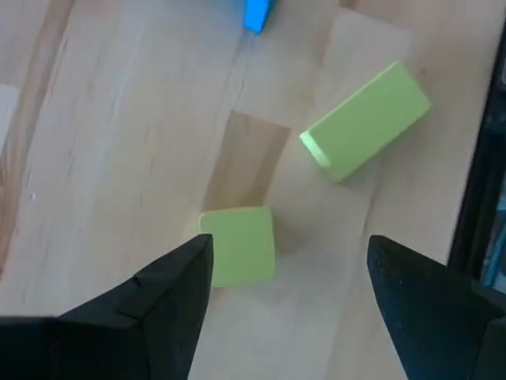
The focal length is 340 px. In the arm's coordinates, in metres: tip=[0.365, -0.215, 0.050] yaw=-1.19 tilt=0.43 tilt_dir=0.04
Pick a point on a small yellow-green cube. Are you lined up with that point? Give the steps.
Small yellow-green cube: at (239, 245)
Where the gripper would land: (278, 242)
Error right in the image: about -0.017 m
Error up in the image: about -0.001 m
Image right, in the arm's axes = (cos(yaw), sin(yaw)) = (cos(-1.19), sin(-1.19)) = (0.372, -0.928)
Image up, in the arm's axes = (-sin(yaw), cos(yaw)) = (0.928, 0.372)
Move = error right * image right + error up * image up = -0.017 * (0.372, -0.928) + (-0.001) * (0.928, 0.372) = (-0.007, 0.015) m
New position = tip + move = (0.365, -0.215) + (-0.007, 0.015) = (0.358, -0.200) m
Length of the move = sqrt((-0.007)^2 + 0.015^2) = 0.017 m
Lined up (within 0.02 m)? 0.017 < 0.02, so yes
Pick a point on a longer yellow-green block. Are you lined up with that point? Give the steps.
Longer yellow-green block: at (366, 121)
Where the gripper would land: (278, 242)
Error right in the image: about 0.043 m
Error up in the image: about 0.055 m
Image right, in the arm's axes = (cos(yaw), sin(yaw)) = (cos(-1.19), sin(-1.19)) = (0.372, -0.928)
Image up, in the arm's axes = (-sin(yaw), cos(yaw)) = (0.928, 0.372)
Move = error right * image right + error up * image up = 0.043 * (0.372, -0.928) + 0.055 * (0.928, 0.372) = (0.067, -0.019) m
New position = tip + move = (0.365, -0.215) + (0.067, -0.019) = (0.432, -0.234) m
Length of the move = sqrt(0.067^2 + (-0.019)^2) = 0.070 m
Lined up (within 0.02 m)? 0.070 >= 0.02, so no
